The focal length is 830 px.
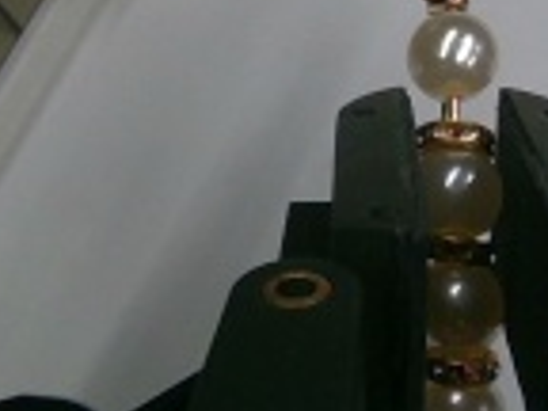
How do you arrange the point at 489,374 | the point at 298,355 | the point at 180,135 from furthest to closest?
the point at 180,135, the point at 489,374, the point at 298,355

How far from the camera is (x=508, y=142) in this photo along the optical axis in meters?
0.092

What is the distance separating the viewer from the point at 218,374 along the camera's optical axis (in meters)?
0.064

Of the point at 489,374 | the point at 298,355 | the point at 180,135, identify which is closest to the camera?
the point at 298,355

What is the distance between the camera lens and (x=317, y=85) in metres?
0.181

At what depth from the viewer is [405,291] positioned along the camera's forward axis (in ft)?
0.253

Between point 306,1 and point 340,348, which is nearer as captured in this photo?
point 340,348

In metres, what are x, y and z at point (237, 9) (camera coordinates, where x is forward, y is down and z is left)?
(0.186, -0.045, 0.008)

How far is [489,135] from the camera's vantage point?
0.095 m

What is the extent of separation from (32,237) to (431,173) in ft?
0.362

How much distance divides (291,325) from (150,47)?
0.423 ft

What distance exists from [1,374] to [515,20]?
13.0cm

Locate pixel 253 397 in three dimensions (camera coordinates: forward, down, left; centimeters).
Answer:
(6.1, 1.3, 0.1)

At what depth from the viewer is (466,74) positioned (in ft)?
0.303

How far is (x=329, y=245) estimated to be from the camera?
79mm

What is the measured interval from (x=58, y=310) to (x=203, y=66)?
0.192ft

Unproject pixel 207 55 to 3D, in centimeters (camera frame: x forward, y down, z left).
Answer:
(18.5, -3.4, 1.4)

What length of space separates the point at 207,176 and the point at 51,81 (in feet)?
0.134

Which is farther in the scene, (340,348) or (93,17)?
(93,17)

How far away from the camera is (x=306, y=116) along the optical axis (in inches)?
7.07

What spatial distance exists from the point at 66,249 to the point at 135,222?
0.015 meters

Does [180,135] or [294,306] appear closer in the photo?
[294,306]

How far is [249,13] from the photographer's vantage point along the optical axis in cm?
18.6
